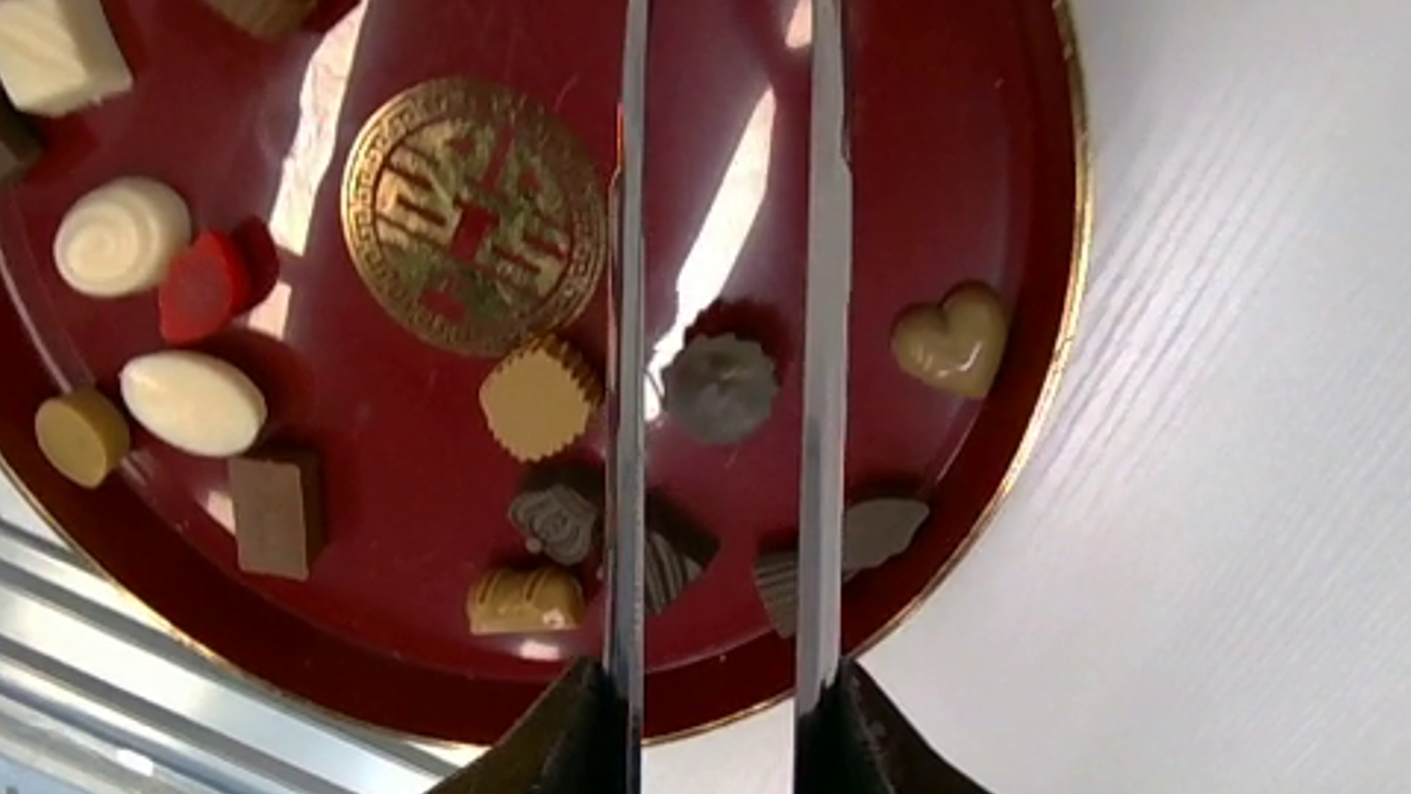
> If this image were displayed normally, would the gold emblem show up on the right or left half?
left
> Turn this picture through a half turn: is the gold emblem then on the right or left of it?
right
